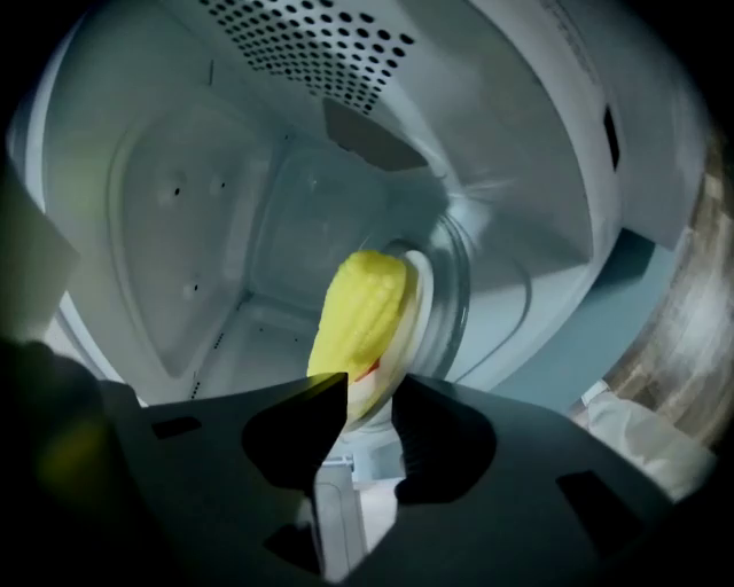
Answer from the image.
Of the pair the surface at (453, 362) and the surface at (240, 217), the one farther out is the surface at (240, 217).
Relative to the camera, the surface at (459, 315) sits at a depth of 0.094 m.
Of the two, the surface at (265, 205) and the surface at (525, 343), the one nearest the camera is the surface at (525, 343).
The range offset of the surface at (283, 318) beyond the surface at (254, 376) is 0.098 m.
Going straight from the surface at (254, 376) to the surface at (453, 362) covers 0.250 m.
